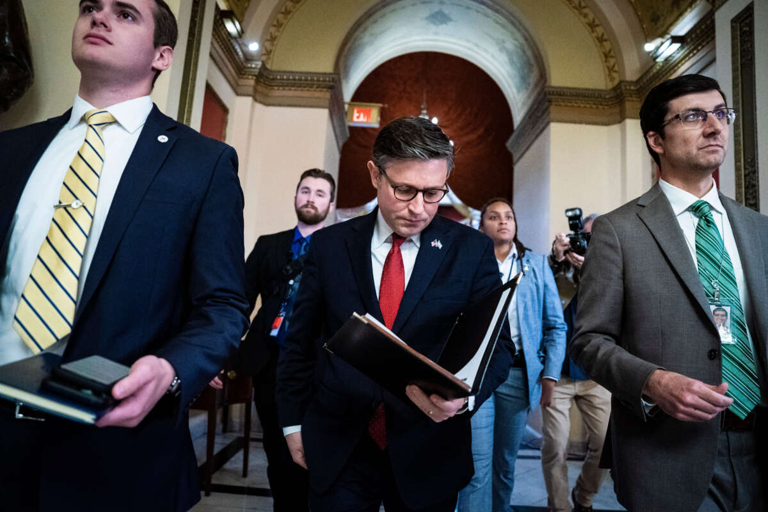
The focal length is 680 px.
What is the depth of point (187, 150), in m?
1.180
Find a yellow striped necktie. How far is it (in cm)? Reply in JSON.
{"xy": [64, 245], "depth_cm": 103.7}
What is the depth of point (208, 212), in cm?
114.0
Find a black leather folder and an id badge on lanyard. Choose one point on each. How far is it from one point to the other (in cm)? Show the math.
Black leather folder: pixel (416, 365), depth ≈ 107.0 cm
Id badge on lanyard: pixel (721, 315), depth ≈ 135.2 cm
Offset across the image ≈ 62.0 cm
Depth offset = 135.2 - 107.0 = 28.2 cm
Straight-line distance = √(offset across the image² + depth offset²) = √(62.0² + 28.2²) = 68.1 cm
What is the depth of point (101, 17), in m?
1.152
